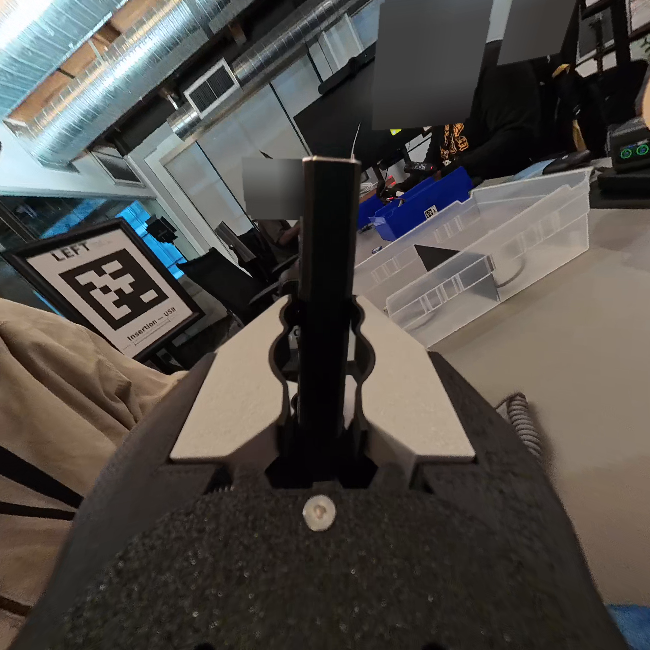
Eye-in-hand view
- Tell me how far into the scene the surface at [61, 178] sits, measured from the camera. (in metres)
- The camera is 2.919 m from the surface at [61, 178].
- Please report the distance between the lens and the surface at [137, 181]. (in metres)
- Around 4.266 m.
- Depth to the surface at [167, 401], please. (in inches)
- About 3.0 in from the camera.
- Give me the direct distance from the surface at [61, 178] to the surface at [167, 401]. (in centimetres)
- Somewhere around 427.8 cm.
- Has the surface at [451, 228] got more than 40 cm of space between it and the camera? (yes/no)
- Yes.
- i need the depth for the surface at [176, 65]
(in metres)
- About 2.741 m from the camera.
